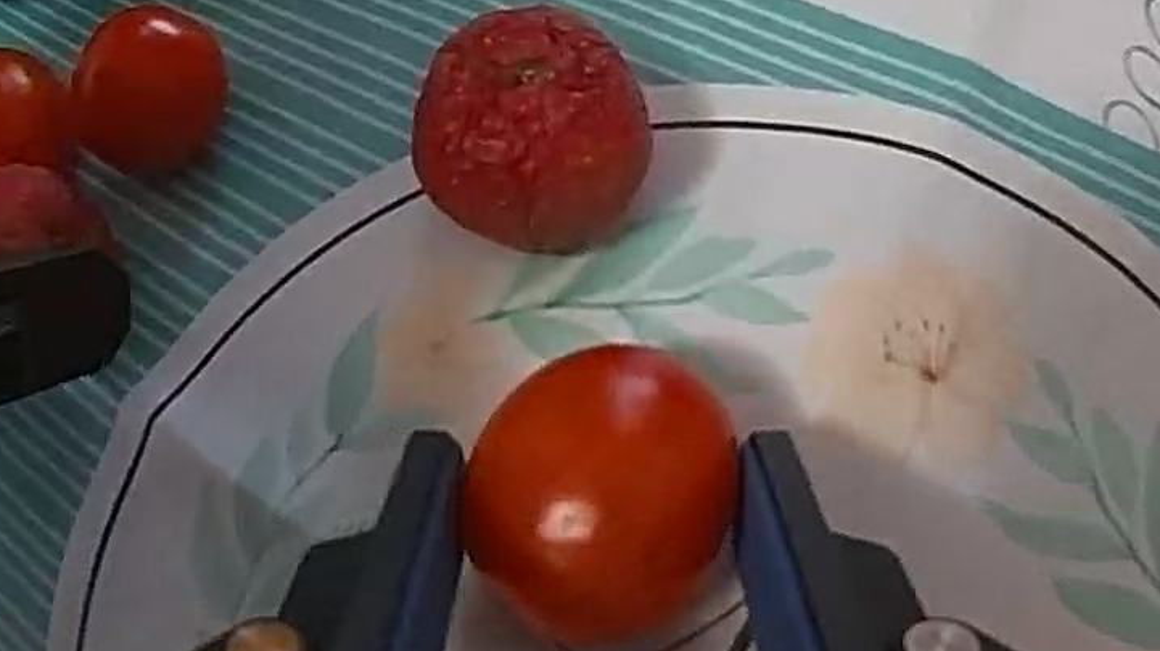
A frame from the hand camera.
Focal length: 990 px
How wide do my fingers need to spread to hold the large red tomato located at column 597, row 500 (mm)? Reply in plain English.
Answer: The breadth of the large red tomato located at column 597, row 500 is about 35 millimetres.
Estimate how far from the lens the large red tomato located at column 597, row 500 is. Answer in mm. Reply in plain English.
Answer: The distance from the camera to the large red tomato located at column 597, row 500 is 106 millimetres.
